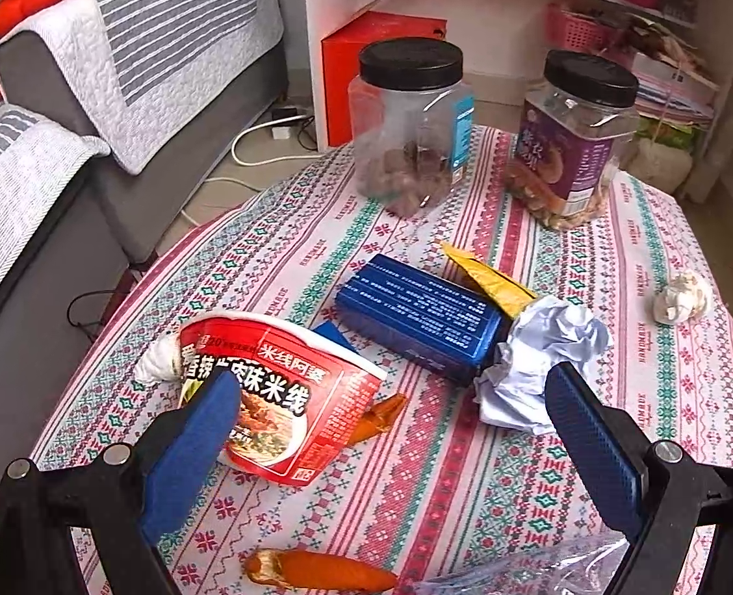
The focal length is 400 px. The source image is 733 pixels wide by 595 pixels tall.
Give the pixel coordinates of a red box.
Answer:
(340, 86)

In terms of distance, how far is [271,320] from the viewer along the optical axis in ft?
0.750

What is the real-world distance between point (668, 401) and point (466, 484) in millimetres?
179

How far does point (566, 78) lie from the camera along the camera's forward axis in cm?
26.8

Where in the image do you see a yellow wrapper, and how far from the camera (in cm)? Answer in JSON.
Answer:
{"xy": [492, 280], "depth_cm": 27.8}

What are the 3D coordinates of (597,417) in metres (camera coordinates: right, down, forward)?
(0.054, 0.030, 0.081)

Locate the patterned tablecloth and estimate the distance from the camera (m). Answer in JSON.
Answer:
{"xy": [453, 482], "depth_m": 0.237}

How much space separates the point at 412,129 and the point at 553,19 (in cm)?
90.0

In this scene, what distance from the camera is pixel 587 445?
82mm

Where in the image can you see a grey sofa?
(12,196)

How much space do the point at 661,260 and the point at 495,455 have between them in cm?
27.0

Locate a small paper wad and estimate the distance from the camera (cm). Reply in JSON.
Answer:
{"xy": [681, 297], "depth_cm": 26.6}

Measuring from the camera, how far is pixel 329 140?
0.936 m

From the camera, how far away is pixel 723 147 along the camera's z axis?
1.989 ft

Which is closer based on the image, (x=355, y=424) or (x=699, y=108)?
(x=355, y=424)

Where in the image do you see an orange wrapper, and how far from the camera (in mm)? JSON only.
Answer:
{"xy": [323, 573], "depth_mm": 186}

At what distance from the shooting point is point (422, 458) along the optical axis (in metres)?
0.249

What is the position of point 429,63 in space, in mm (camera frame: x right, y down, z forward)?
(49, -187, 279)

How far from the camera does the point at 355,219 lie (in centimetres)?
39.9

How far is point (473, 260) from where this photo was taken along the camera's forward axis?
295 millimetres

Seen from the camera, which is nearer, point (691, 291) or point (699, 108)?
point (691, 291)

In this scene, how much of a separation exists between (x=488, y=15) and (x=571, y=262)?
966mm
